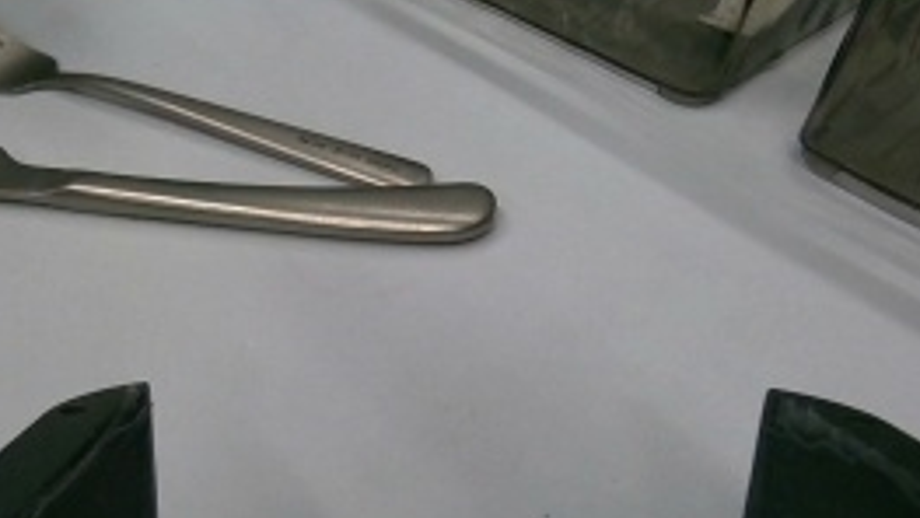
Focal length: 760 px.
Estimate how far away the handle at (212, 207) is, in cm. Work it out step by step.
Physical size ≈ 11.7 cm
Opposite edges: (33, 202), (491, 215)
Size in the image = √((491 − 33)² + (215 − 202)²) = 458 px
Depth = focal length × physical size / size in the image = 760 × 11.7 / 458 = 19.4 cm
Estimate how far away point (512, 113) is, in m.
0.212
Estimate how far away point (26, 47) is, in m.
0.249
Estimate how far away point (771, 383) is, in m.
0.149
